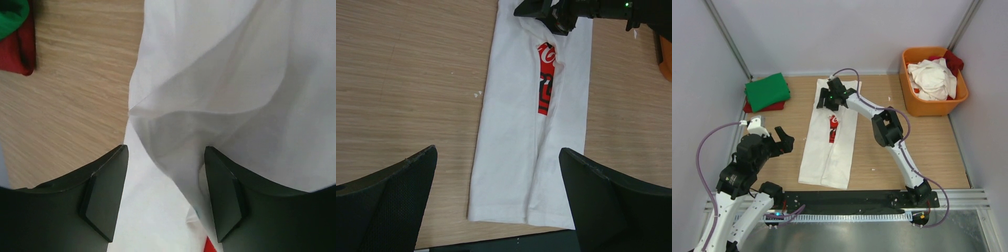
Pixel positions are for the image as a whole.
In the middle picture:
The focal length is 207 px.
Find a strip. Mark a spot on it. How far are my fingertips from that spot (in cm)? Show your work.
Where the fingertips would meet: pixel (499, 152), depth ≈ 14.9 cm
Strip: pixel (498, 149), depth ≈ 39.1 cm
Ahead = object depth - fingertip depth = 39.1 - 14.9 = 24.2 cm
Right of the fingertips ≈ -0.8 cm
Down from the fingertips ≈ 2.4 cm
Distance = √(ahead² + right² + down²) = √(24.2² + (-0.8)² + 2.4²) = 24.3 cm
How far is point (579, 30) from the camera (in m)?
0.510
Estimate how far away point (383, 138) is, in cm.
32.5
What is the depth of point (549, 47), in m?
0.466
